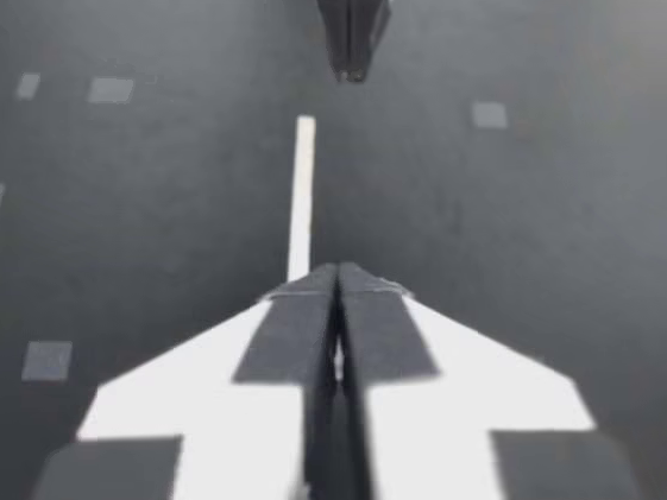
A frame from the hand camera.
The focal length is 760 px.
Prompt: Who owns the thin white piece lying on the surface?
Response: Can't tell from the photo

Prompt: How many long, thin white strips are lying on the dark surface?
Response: One

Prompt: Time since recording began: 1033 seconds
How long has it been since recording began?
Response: 1033 seconds

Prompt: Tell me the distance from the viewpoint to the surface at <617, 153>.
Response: Around 42.2 cm.

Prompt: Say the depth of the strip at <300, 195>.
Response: Around 39.4 cm.

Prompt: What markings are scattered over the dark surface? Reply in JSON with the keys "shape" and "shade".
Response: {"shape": "small four-sided patches", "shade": "light grey"}

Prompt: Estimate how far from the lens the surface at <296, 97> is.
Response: Around 43.3 cm.

